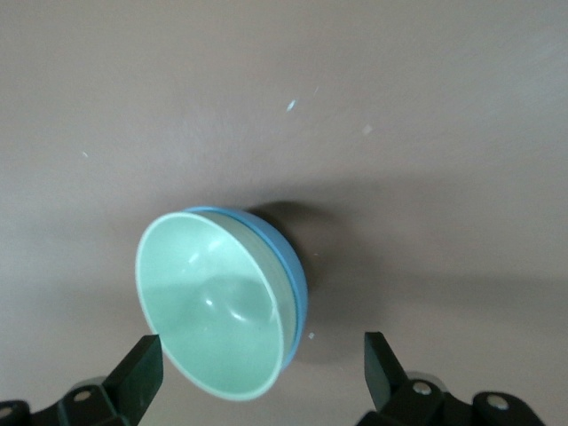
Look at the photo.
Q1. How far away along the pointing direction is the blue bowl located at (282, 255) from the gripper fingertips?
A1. 6.3 centimeters

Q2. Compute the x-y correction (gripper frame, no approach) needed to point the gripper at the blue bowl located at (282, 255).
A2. right 0.9 centimeters, up 2.6 centimeters

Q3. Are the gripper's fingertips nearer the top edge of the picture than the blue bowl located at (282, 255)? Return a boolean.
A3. false

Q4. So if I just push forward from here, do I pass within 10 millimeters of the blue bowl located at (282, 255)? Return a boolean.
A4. false

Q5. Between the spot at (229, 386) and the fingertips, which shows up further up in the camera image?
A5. the fingertips

